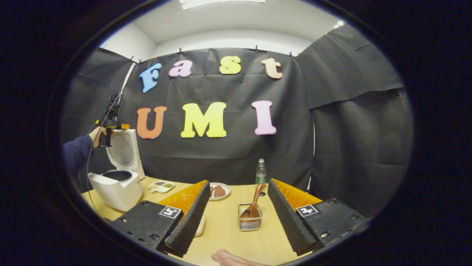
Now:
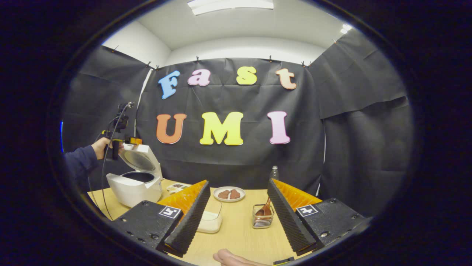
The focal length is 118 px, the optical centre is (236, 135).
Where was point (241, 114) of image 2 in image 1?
[224, 104]
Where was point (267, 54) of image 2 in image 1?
[253, 44]
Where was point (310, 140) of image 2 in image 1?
[299, 131]
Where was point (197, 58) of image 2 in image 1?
[179, 50]
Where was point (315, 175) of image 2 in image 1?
[305, 168]
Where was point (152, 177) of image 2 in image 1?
[130, 175]
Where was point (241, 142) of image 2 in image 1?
[224, 134]
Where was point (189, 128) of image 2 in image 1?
[169, 120]
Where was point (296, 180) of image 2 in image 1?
[285, 174]
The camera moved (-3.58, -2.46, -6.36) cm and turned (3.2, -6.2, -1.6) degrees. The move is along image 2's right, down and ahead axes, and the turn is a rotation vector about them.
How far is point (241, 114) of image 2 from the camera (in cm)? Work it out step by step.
Same point in image 1: (224, 104)
Lens distortion: small
Corrected for the turn = (224, 104) rotated by (-3.2, 6.2, 1.6) degrees = (238, 111)
Parallax in x = 238 - 241 = -3 px, too small to triangulate
Depth ≈ 99.3 cm
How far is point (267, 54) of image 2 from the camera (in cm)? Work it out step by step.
Same point in image 1: (253, 44)
Lens distortion: too large to triangulate
Depth ≈ 113.1 cm
